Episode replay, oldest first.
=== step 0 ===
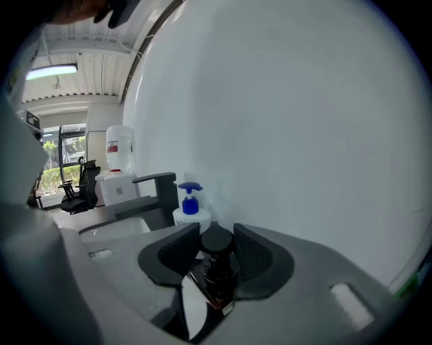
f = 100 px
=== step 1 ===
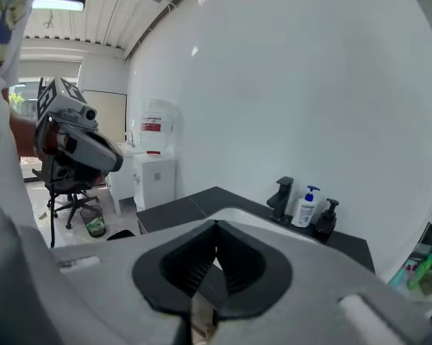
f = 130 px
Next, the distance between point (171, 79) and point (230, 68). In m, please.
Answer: 0.690 meters
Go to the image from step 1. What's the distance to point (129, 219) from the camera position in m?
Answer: 1.373 meters
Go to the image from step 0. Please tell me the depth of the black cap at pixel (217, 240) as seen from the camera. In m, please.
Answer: 0.096 meters
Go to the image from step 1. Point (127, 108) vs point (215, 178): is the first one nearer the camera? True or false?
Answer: false
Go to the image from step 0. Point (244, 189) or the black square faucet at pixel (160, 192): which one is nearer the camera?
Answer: point (244, 189)
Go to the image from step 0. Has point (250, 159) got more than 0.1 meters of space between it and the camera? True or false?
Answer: true
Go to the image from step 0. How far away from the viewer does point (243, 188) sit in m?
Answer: 0.181 meters
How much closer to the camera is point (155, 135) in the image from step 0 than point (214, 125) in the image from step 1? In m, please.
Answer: 0.338 meters
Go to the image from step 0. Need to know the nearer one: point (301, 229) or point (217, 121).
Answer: point (301, 229)
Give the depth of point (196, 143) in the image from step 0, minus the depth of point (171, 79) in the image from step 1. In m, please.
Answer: -0.751 meters
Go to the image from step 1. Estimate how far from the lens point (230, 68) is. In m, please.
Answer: 0.600 meters
